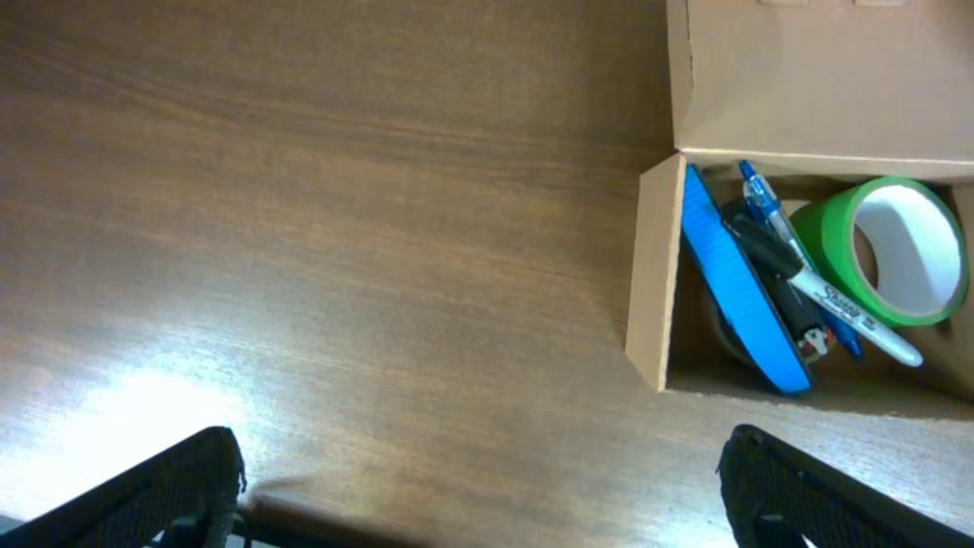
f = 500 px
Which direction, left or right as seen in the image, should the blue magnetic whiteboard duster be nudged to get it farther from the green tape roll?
left
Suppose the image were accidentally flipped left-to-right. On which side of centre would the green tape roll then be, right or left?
left
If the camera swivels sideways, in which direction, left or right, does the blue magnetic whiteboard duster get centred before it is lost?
right
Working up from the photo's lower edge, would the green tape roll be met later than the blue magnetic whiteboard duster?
yes
